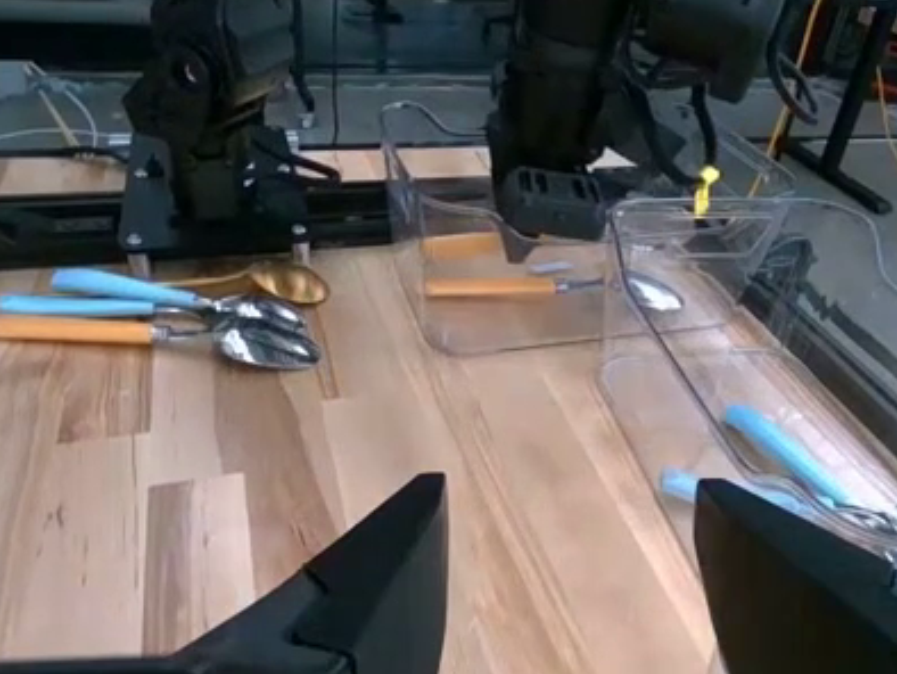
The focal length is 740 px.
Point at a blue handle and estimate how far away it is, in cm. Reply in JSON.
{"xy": [747, 422], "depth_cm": 44.1}
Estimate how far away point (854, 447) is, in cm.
43.5
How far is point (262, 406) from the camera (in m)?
0.410
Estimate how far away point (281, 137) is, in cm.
56.8
